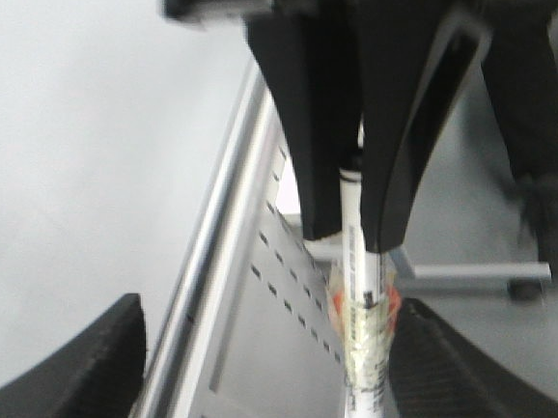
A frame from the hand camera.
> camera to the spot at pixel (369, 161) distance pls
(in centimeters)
14.0
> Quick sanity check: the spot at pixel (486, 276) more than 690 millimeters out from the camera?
yes
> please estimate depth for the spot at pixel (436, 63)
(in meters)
0.128
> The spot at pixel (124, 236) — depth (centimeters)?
33.3
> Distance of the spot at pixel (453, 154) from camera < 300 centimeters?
yes
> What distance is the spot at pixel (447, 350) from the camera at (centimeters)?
9.4
